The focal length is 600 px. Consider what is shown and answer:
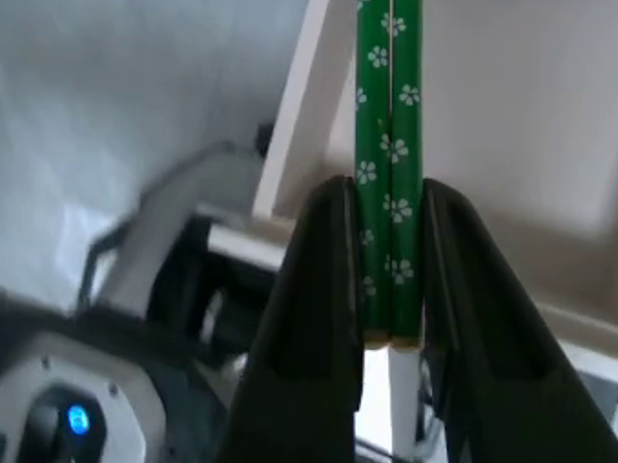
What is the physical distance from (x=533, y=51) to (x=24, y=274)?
1136mm

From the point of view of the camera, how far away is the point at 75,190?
1254 millimetres

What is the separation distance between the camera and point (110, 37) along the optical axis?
1.18 m

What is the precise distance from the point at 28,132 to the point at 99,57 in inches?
8.92

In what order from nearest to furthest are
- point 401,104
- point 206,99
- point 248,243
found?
point 401,104, point 248,243, point 206,99

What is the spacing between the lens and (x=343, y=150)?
665 mm

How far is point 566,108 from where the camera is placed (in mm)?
608

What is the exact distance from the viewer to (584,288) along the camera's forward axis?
24.18 inches

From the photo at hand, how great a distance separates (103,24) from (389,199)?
3.984 ft

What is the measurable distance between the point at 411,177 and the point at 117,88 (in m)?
1.18

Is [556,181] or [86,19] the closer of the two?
[556,181]

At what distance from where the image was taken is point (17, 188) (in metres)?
1.29

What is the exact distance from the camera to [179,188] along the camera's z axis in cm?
87.3

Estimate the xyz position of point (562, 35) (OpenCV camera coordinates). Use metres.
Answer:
(0.266, -0.206, 0.606)

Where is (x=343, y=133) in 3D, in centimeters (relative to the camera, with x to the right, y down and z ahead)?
(3.9, -11.0, 66.5)

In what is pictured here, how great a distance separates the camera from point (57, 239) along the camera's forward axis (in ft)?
4.21

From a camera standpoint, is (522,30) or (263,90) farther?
(263,90)

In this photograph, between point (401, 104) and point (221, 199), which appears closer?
point (401, 104)

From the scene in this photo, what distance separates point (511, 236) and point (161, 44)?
0.82 m

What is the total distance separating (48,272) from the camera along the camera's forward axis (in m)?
1.30

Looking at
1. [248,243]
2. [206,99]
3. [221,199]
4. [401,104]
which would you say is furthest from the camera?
[206,99]

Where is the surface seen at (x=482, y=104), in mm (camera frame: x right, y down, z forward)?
(186, -136, 627)

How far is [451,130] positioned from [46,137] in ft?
3.05
